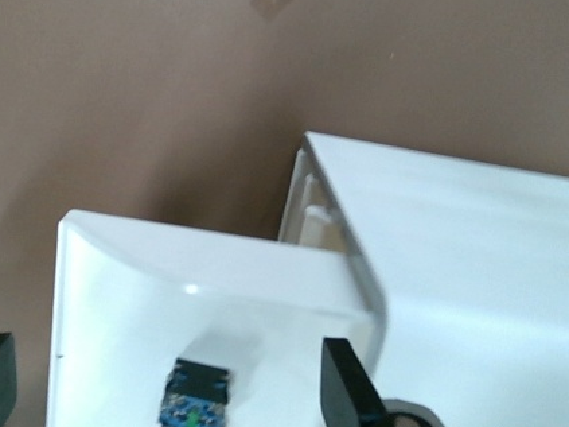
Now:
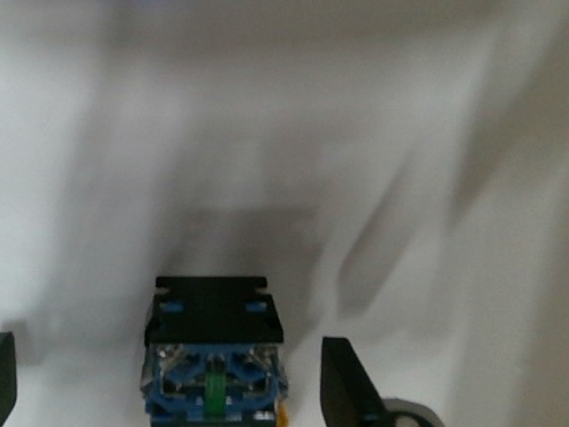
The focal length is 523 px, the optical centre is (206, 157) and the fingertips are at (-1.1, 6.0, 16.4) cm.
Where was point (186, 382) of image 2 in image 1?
[180, 412]
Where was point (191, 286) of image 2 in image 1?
[192, 367]
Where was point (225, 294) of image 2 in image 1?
[206, 375]
